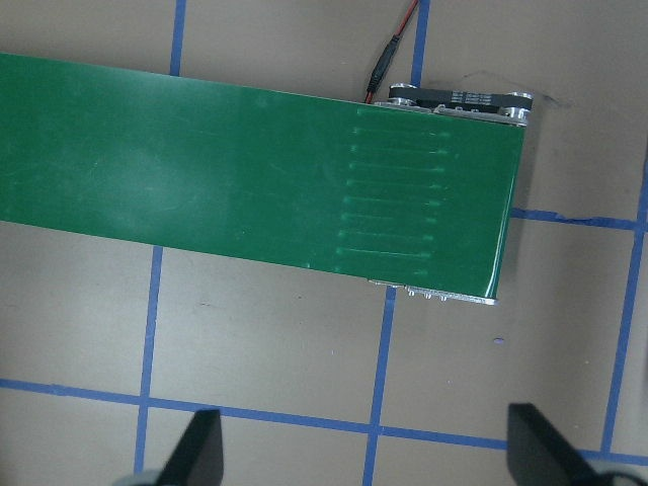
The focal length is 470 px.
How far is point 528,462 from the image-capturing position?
0.131 metres

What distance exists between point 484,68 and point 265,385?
1.286ft

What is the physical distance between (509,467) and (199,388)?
40.9 centimetres

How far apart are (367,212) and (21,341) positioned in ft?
1.300

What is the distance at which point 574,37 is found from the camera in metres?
0.458

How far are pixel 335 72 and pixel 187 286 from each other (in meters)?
0.266

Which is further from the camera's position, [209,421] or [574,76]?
[574,76]

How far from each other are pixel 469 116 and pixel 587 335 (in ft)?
0.853

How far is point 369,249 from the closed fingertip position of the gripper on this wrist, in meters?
0.258

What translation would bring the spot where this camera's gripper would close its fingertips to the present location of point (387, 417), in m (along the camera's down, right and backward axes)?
(0.126, 0.049, -0.329)

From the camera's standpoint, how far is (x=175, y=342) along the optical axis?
0.492 metres

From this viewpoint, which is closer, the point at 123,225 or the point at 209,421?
the point at 209,421

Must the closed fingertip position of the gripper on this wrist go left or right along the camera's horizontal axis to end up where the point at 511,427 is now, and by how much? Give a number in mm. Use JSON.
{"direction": "right", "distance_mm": 44}

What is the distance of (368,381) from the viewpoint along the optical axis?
0.487 m

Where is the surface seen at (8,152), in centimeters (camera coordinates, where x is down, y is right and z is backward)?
(-7.9, -28.9, -41.8)

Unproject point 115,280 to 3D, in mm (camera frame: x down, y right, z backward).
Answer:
(43, -225, -490)

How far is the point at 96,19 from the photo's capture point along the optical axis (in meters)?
0.475

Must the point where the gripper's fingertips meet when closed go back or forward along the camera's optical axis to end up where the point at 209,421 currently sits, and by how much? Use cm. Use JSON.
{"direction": "back", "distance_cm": 2.5}

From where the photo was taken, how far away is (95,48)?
1.564ft

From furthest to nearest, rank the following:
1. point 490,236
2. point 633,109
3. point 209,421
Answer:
point 633,109 > point 490,236 > point 209,421

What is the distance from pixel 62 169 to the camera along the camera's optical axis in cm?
41.7

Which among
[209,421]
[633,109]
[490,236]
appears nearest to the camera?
[209,421]

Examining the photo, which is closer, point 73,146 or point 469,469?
point 73,146

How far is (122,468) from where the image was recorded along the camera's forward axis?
50.3 cm

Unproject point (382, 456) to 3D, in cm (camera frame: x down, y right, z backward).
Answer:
(22.7, 5.5, -49.2)

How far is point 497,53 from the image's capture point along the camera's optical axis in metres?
0.462

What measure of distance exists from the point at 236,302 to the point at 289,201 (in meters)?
0.139
